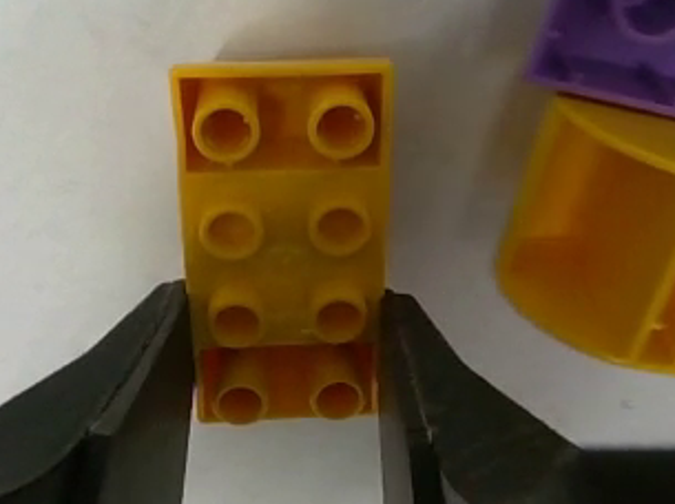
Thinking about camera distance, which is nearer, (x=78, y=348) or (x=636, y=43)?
(x=636, y=43)

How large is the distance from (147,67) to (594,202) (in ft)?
0.25

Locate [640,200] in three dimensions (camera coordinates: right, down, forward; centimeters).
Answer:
(4.3, -0.7, 12.3)

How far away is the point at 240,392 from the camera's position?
0.497ft

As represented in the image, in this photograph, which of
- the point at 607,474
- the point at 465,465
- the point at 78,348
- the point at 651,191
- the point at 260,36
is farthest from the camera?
the point at 78,348

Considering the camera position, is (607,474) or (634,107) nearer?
(607,474)

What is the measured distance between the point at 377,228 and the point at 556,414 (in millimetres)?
74

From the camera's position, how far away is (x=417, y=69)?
147mm

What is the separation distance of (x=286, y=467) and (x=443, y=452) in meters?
0.12

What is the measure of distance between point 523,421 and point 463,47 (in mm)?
76

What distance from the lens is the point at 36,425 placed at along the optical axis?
8.6cm

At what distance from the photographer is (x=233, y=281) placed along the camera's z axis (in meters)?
0.14

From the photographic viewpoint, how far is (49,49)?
14.4 centimetres

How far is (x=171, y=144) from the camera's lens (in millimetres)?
153

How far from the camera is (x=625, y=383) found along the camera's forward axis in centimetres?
18.3

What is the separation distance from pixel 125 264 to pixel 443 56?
0.07m

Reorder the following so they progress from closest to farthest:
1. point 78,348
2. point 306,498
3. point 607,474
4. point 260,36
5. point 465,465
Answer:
1. point 607,474
2. point 465,465
3. point 260,36
4. point 78,348
5. point 306,498

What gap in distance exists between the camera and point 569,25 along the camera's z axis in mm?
123

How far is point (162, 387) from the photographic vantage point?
11.4cm

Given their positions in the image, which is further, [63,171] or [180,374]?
[63,171]

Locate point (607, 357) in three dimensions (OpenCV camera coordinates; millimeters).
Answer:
(39, 15, 127)

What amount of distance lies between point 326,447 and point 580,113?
0.10m

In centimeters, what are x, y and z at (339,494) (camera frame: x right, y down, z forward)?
(0.0, 5.4, 19.7)
